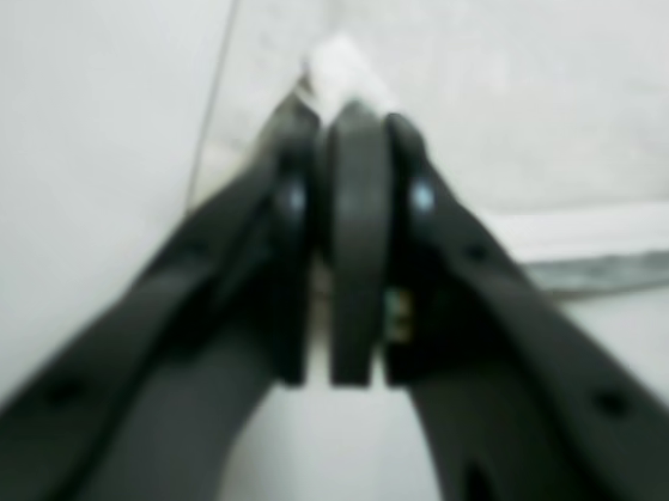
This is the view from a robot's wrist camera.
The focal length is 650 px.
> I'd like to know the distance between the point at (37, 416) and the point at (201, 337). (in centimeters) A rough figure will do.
2 centimeters
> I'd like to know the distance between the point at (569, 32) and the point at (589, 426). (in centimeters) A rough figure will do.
15 centimeters
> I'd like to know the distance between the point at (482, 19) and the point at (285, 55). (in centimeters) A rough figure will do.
6 centimeters
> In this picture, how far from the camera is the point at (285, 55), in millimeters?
184 millimeters
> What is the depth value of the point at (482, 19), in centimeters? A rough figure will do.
18 centimeters
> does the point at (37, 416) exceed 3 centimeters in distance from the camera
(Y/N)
Y
